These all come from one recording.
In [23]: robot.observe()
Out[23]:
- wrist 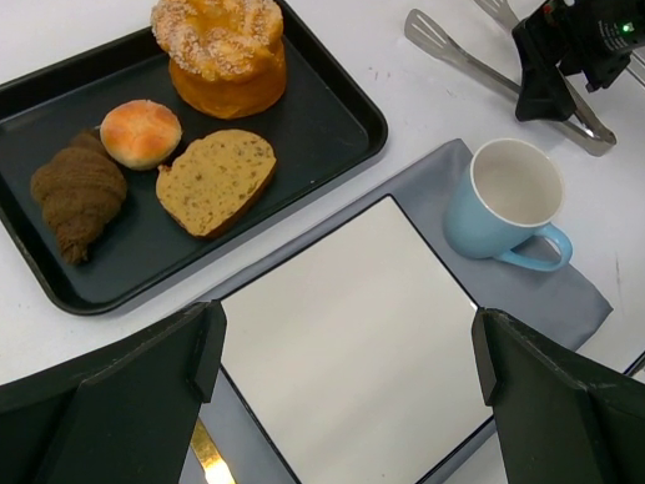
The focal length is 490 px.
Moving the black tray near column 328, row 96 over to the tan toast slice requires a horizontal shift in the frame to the left.
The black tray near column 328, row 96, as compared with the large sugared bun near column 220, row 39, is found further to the right in the image.
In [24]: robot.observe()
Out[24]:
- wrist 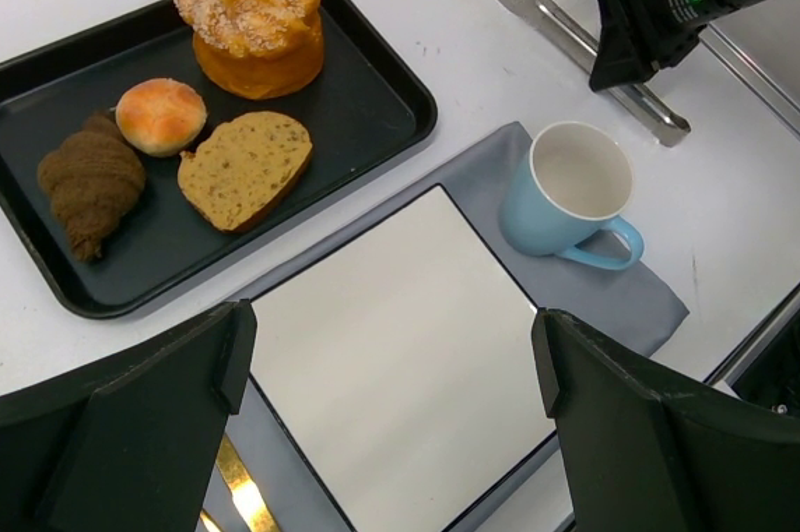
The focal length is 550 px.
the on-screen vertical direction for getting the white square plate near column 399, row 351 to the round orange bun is up
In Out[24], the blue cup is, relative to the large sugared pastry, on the right.
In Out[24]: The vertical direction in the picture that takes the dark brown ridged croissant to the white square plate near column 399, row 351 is down.
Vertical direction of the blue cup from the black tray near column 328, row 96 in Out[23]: down
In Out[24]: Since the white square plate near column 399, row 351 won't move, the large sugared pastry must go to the right in the image to meet it.
